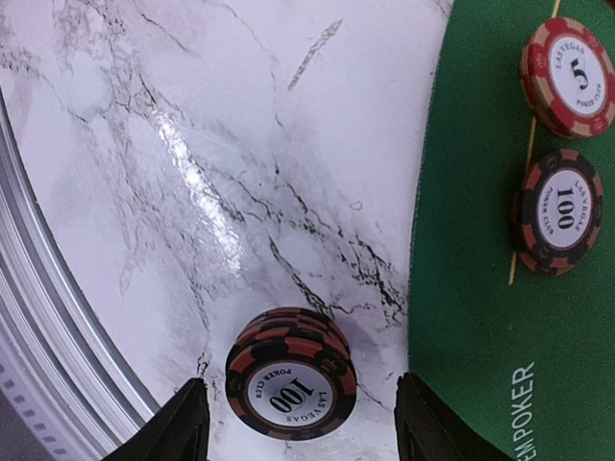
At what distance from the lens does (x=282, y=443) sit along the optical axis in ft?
0.385

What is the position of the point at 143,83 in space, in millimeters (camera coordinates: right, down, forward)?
(-53, -49, 97)

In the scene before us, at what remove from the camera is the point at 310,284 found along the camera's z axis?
0.104m

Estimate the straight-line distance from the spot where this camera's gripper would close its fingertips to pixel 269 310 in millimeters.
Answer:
30

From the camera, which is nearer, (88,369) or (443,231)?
(443,231)

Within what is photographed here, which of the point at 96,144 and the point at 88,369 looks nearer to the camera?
the point at 96,144

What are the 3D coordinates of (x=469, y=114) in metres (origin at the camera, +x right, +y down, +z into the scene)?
(0.052, -0.035, 0.089)

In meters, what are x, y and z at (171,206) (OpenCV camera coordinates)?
(-0.042, -0.007, 0.103)

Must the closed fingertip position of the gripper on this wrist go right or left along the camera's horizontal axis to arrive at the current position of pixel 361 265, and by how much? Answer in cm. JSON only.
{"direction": "right", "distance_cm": 1.8}

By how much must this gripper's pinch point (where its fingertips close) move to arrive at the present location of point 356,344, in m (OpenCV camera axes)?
(0.018, -0.013, 0.013)

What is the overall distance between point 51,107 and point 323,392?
14.3 cm

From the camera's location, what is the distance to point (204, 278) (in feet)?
0.349

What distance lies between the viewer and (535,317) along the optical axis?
9.8 centimetres

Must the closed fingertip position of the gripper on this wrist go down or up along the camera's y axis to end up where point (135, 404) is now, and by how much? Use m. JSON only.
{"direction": "down", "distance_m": 0.028}

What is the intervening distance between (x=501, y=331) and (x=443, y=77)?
89mm

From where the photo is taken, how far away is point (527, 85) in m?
0.081

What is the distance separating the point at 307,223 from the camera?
0.330 ft

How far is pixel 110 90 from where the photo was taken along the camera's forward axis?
0.320 ft

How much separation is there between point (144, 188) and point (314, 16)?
0.258 feet

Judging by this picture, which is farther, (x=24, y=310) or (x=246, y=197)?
(x=24, y=310)

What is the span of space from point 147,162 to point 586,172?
0.488 ft

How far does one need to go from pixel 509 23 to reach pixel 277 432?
15.7cm

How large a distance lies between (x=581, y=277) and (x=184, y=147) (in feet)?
0.497

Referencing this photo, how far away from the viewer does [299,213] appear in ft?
0.329

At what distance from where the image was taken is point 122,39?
94mm
